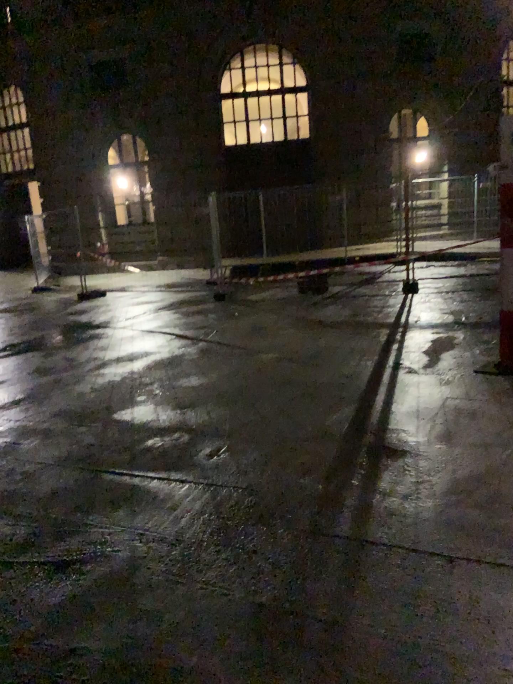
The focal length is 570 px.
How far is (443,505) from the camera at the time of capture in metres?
2.67

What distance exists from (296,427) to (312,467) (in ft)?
2.02

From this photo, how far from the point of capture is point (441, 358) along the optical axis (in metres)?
4.94

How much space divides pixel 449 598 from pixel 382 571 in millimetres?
268

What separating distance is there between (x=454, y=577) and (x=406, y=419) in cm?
169

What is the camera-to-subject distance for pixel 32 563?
2.41m

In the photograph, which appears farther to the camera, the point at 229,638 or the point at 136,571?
the point at 136,571

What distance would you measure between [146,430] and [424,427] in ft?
6.02

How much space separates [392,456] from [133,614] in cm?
174

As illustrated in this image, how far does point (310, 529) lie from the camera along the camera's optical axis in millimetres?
2529

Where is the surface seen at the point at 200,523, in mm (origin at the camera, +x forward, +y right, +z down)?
(2627, -254, 873)

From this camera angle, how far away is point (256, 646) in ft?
6.06

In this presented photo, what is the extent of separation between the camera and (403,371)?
4.73 meters

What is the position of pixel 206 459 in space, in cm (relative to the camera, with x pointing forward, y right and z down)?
(334, -29, 73)

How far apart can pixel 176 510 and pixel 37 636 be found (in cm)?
89

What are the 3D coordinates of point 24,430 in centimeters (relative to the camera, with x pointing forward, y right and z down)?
(401, -163, 67)

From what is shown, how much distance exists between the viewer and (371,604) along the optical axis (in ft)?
6.61

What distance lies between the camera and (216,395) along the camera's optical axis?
4.59 meters

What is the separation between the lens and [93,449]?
362cm
